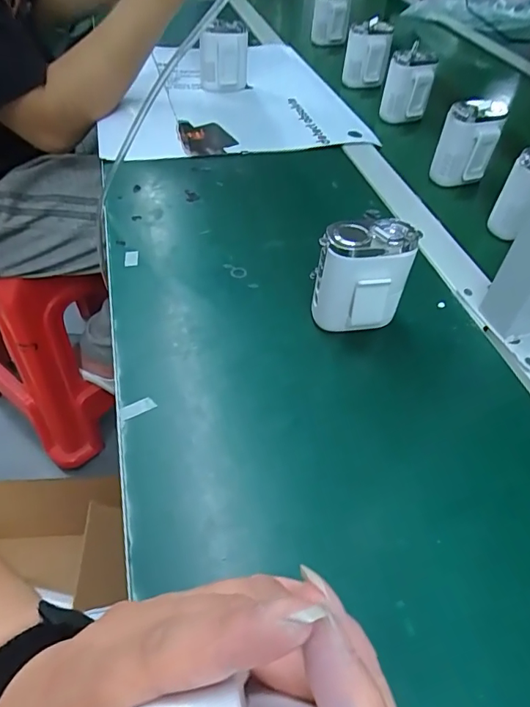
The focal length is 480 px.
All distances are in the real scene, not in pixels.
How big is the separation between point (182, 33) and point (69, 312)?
0.802 meters

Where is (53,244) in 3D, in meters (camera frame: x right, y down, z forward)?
(-0.322, -0.166, 0.732)

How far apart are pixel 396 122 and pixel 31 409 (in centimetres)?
90.3

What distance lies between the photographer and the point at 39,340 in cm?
95.8

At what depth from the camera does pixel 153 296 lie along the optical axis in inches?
16.08

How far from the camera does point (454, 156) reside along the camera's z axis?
53.4 centimetres

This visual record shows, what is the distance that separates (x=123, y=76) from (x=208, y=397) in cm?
49.7

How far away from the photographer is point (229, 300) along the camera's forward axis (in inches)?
16.14

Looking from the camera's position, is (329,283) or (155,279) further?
(155,279)

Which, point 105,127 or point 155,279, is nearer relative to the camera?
point 155,279

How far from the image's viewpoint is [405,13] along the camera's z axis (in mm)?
1064

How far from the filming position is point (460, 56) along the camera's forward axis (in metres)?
1.079

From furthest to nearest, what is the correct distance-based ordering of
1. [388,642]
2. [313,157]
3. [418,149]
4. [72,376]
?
[72,376]
[418,149]
[313,157]
[388,642]

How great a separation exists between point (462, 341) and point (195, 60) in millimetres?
542

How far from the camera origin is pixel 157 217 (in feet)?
1.592

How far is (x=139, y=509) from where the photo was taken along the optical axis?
28.3cm

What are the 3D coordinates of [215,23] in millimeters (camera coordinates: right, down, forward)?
(-64, -423, 617)

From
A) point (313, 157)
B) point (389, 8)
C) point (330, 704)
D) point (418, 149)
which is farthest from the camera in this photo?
point (389, 8)

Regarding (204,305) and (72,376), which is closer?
(204,305)

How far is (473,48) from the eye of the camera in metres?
1.084

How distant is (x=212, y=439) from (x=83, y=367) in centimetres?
77.9

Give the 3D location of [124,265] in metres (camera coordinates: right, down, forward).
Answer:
(-0.125, -0.078, 0.427)

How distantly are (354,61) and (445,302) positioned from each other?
508 millimetres
